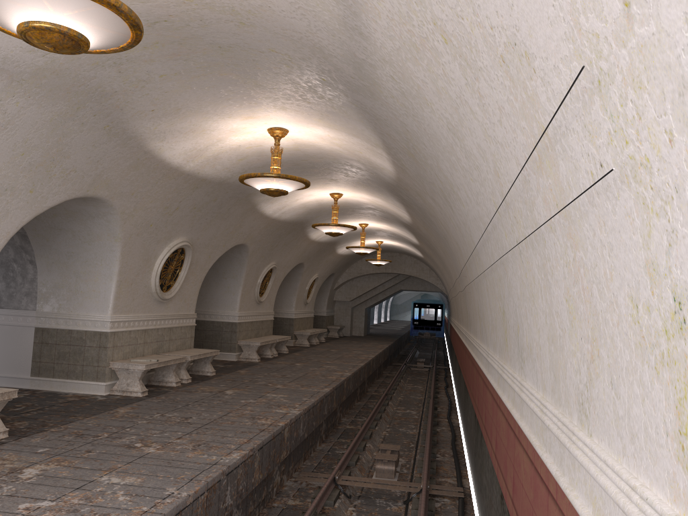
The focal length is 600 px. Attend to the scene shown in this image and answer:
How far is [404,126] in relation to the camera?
5.42 meters

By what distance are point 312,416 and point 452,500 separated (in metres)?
2.53

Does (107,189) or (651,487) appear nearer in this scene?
(651,487)

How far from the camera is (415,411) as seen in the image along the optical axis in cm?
1572

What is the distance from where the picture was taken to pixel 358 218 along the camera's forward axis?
16.9 m

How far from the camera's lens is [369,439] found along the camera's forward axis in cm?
1164

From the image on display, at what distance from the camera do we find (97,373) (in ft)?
30.5

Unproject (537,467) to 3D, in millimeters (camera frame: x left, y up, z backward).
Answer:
(-960, -1040, -2960)

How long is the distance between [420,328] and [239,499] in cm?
3297

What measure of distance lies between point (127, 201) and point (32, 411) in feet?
10.1

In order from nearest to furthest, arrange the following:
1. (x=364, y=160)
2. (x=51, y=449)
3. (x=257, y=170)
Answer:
(x=51, y=449), (x=364, y=160), (x=257, y=170)

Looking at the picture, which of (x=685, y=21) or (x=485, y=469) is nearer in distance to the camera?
(x=685, y=21)

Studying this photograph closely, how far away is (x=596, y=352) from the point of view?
1.81 meters

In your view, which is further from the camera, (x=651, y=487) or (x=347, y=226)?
(x=347, y=226)

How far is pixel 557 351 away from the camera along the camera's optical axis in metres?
2.42

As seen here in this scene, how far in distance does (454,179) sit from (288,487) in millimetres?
5519

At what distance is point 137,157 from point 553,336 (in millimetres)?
6731

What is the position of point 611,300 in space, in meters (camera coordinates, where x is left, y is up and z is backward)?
(-0.71, -0.11, -1.59)

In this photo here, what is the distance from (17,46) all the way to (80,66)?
680mm

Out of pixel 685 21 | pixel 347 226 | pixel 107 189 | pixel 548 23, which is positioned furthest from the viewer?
pixel 347 226

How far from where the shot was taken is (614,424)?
1.65 m

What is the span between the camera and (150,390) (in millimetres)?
9873

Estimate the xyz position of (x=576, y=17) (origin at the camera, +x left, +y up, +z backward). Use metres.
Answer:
(-0.52, 0.54, -1.34)
